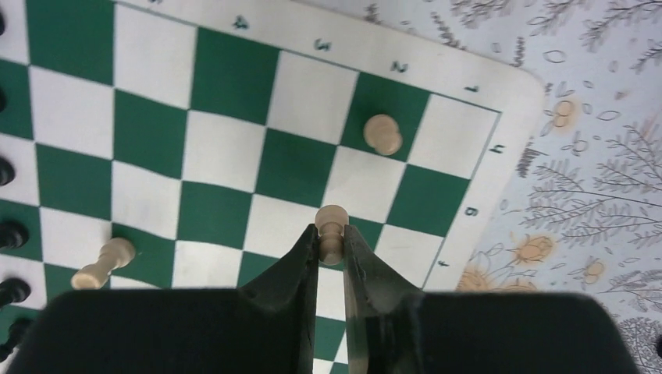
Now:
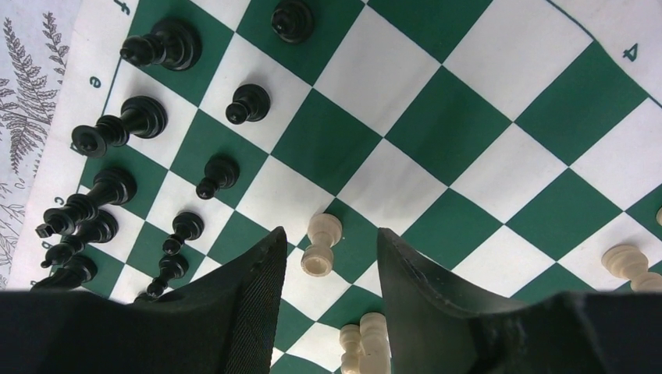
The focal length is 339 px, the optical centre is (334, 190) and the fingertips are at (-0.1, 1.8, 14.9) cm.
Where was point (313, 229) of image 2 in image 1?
[101, 254]
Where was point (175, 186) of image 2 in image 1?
out of view
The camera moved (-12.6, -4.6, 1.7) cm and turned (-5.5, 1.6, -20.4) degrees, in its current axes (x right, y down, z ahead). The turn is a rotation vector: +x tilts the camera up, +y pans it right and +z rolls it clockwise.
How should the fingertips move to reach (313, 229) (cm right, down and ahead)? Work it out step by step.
Match in image 1: (101, 254)
Lens distortion: small
Corrected for the turn = (101, 254) rotated by (5.5, -1.6, 20.4) degrees = (85, 134)
Disparity in x = 85 - 313 = -228 px
Pixels from centre = 85 - 334 = -249 px
Depth = (focal length · move right - pixels from centre · move ahead) / disparity = (339 · (-12.6) - (-249) · 1.7) / (-228) = (-4271.4 - (-423.3)) / (-228) = -3848.1 / (-228) = 16.9 cm
Right of the camera = (x - centre x) · depth / focal length = (313 - 334) · 16.9 / 339 = -1.0 cm
Down from the camera = (y - centre y) · depth / focal length = (229 - 190) · 16.9 / 339 = 1.9 cm
Offset = (right, down, depth) - fingertips = (-1.0, 1.9, 16.9) - (-0.1, 1.8, 14.9) = (-0.9, 0.1, 2.0) cm
Between the fingers? maybe
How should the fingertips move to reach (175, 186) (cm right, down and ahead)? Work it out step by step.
Match in image 1: out of view, so can't triangulate
Depth by eye ≈ 16.8 cm
Right of the camera = (x - centre x) · depth / focal length = (175 - 334) · 16.8 / 339 = -7.9 cm
Down from the camera = (y - centre y) · depth / focal length = (186 - 190) · 16.8 / 339 = -0.2 cm
Offset = (right, down, depth) - fingertips = (-7.9, -0.2, 16.8) - (-0.1, 1.8, 14.9) = (-7.8, -2.0, 1.9) cm
Between the fingers? no
